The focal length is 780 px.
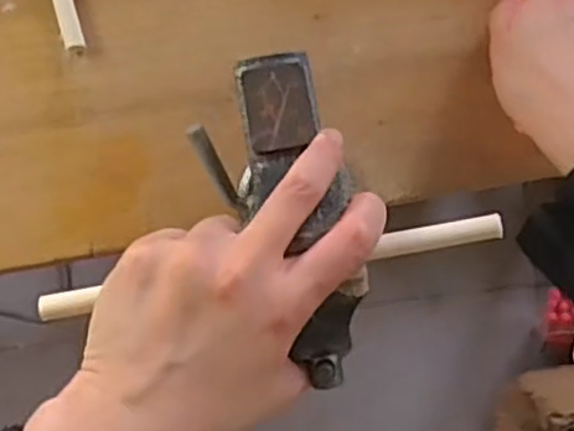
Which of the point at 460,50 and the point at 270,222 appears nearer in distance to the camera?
the point at 270,222

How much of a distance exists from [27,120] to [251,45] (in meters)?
0.12

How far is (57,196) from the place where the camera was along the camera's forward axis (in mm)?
426

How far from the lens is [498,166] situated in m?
0.41

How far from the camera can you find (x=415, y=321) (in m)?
1.05

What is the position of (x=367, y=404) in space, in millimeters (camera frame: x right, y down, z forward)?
(111, 253, 1069)

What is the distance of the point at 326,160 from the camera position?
1.104 ft

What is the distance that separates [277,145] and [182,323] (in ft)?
0.30

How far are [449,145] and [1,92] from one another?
0.24 meters

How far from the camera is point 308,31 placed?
0.42 meters

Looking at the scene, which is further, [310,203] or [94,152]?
[94,152]

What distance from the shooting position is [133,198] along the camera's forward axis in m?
0.43

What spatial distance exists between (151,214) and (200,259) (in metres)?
0.13

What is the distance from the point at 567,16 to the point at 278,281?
187 millimetres

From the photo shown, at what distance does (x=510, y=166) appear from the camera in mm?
406

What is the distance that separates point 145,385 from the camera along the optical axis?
1.001 feet

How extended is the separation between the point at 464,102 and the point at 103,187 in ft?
0.65

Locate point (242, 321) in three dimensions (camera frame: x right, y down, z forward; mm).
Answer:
(-16, 40, 306)

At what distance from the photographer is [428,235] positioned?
33.5cm

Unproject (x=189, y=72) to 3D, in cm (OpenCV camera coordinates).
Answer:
(-5.2, -7.8, 42.8)

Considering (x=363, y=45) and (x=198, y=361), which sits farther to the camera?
(x=363, y=45)
